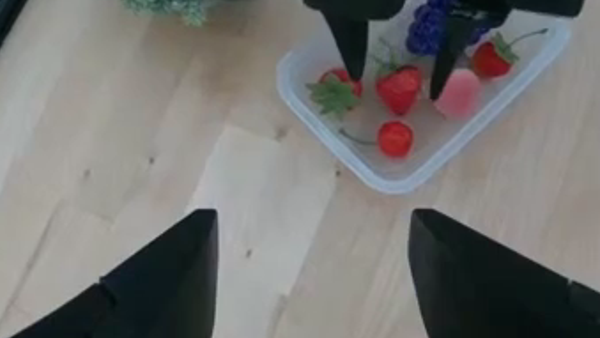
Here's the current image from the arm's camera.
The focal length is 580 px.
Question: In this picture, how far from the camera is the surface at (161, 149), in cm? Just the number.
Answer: 42.7

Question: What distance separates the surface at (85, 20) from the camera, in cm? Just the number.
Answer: 45.7

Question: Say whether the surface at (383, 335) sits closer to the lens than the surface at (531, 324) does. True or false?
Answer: False.

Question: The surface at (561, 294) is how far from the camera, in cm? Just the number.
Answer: 7.3

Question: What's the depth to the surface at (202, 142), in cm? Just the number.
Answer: 42.6

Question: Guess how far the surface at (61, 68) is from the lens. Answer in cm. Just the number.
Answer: 44.9

